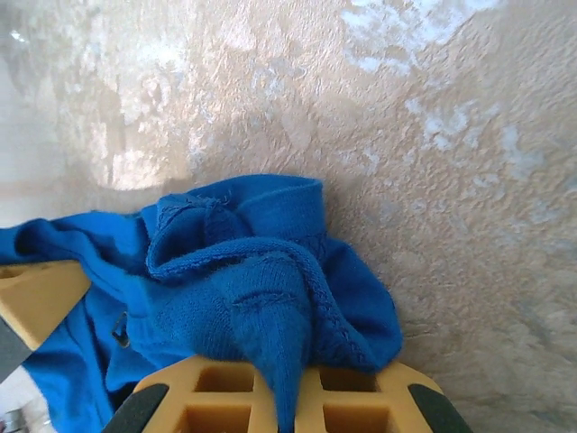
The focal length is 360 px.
est. distance pixel 82,317 to pixel 307,310 (inches):
5.5
nearer to lens (pixel 82,53 / pixel 423,156):
pixel 423,156
pixel 100,159 → pixel 82,53 length (inches):
1.9
depth reading for pixel 100,159 (inches):
6.8
pixel 220,96 distance from viewpoint (inches):
4.3
